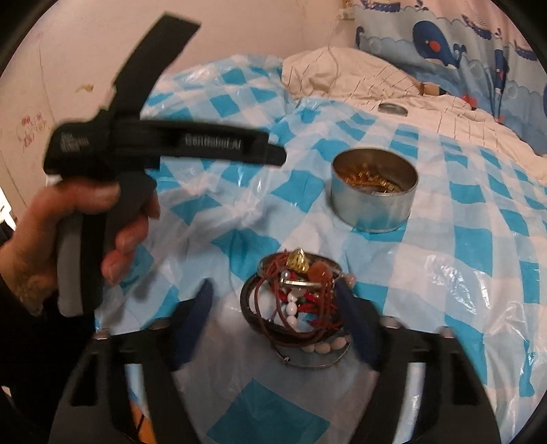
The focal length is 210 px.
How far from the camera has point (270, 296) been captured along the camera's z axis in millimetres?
152

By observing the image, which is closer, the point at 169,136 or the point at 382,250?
the point at 169,136

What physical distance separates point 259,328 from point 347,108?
1.643ft

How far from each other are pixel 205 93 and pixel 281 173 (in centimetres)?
27.3

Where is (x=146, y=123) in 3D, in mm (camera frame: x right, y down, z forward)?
(-59, -49, 75)

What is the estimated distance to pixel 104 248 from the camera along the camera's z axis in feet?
0.34

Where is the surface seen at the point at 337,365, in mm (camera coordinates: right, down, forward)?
(39, 86, 108)

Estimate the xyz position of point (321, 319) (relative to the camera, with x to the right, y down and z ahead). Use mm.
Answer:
(28, 55, 117)

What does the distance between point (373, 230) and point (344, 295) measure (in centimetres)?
12.3

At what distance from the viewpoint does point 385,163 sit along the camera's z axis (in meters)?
0.23

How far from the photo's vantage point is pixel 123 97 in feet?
0.23

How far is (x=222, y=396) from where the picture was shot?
0.311ft

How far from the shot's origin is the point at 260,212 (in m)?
0.23

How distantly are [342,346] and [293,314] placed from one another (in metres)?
0.04

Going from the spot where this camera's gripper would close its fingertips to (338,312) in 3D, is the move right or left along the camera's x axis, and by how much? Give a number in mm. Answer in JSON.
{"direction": "right", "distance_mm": 40}

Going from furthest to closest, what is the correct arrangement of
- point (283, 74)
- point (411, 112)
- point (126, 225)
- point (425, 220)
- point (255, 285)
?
point (283, 74) → point (411, 112) → point (425, 220) → point (255, 285) → point (126, 225)

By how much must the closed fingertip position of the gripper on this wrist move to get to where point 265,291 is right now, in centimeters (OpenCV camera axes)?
(-0.8, 1.0, 2.6)

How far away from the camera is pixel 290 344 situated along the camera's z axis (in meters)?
0.11

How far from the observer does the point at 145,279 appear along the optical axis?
164 mm

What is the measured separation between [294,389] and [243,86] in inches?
21.61

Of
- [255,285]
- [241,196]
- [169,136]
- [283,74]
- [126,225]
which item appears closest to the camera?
[169,136]

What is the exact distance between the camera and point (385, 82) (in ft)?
2.18

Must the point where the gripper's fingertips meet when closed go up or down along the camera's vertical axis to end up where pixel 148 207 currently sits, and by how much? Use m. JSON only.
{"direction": "up", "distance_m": 0.052}

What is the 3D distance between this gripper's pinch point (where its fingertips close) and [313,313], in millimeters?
34

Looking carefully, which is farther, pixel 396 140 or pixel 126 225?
pixel 396 140

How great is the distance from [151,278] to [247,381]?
0.399 feet

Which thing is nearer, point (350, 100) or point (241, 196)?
point (241, 196)
